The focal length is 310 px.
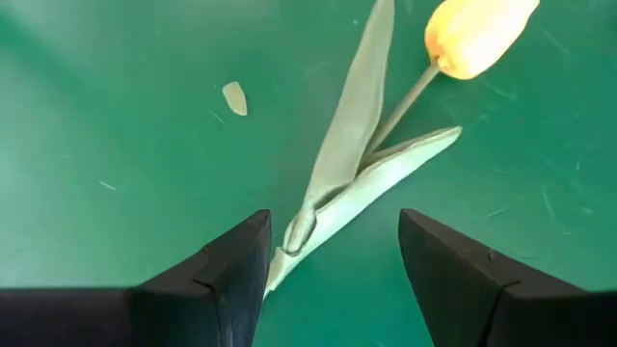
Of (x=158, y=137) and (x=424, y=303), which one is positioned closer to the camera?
(x=424, y=303)

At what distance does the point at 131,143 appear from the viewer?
0.159 meters

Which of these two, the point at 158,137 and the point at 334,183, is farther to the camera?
the point at 158,137

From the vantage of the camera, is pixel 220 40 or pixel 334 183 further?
pixel 220 40

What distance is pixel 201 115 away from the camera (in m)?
0.157

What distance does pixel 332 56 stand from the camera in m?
0.155

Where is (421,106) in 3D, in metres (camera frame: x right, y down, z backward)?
(0.051, -0.029, -0.137)

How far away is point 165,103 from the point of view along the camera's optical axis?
0.538 feet

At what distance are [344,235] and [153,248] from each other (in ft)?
0.278

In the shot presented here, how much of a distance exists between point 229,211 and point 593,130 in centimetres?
15.1

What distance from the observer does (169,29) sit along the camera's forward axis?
18.2 centimetres

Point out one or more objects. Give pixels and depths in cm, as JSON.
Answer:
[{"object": "yellow tulip", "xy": [477, 34], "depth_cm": 12.1}]

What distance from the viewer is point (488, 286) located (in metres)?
0.064

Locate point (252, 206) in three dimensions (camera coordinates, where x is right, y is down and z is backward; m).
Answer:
(-0.024, 0.015, -0.136)

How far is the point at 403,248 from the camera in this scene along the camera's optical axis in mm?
107

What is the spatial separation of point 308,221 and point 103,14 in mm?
194

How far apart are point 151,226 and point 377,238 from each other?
100mm

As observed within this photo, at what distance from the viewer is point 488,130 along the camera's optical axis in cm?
12.8
